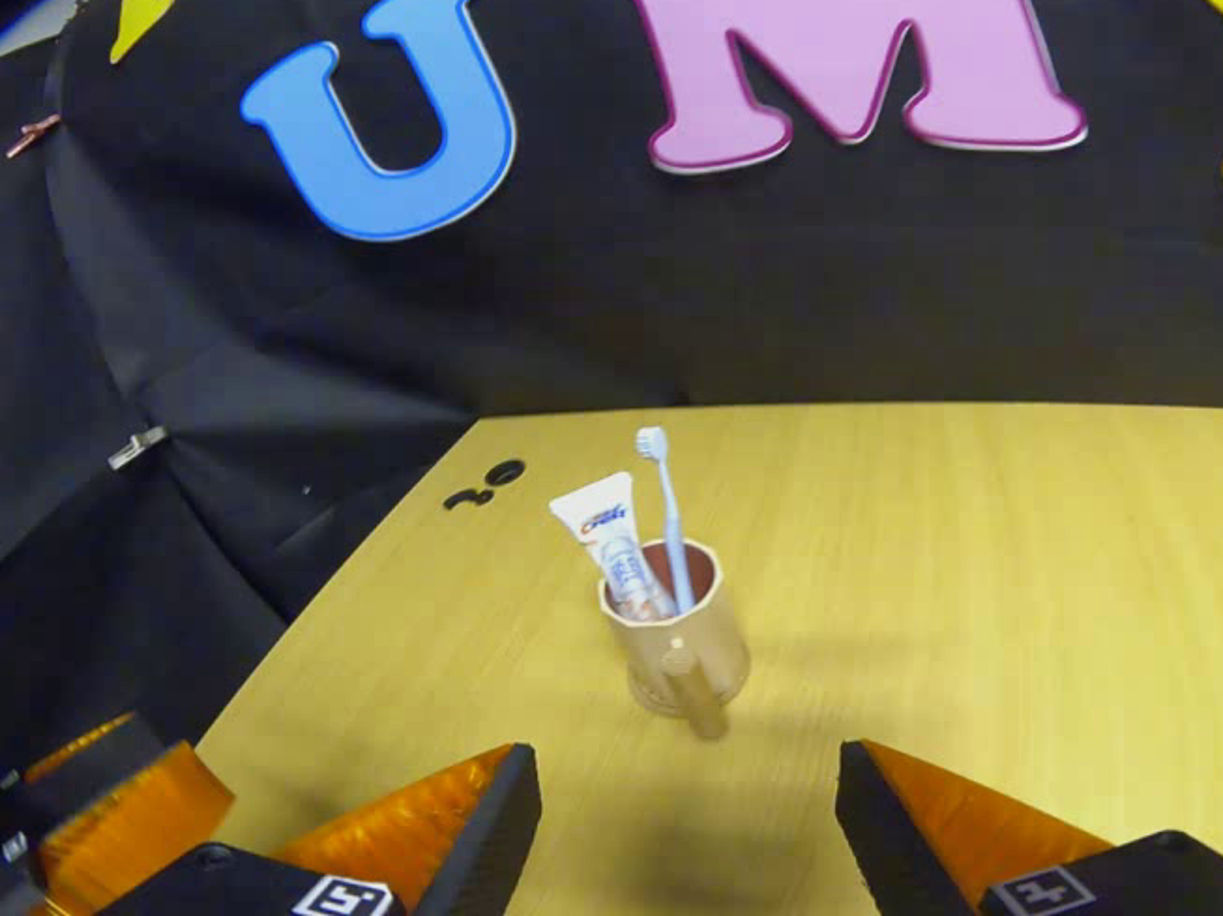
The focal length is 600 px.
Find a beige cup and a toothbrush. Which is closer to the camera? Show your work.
Beige cup: at (686, 656), depth: about 31.9 cm
Toothbrush: at (678, 568), depth: about 36.6 cm
Compare the depths: 31.9 < 36.6
Closer: beige cup
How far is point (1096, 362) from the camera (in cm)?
50.1
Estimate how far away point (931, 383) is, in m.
0.59
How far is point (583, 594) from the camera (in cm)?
52.5
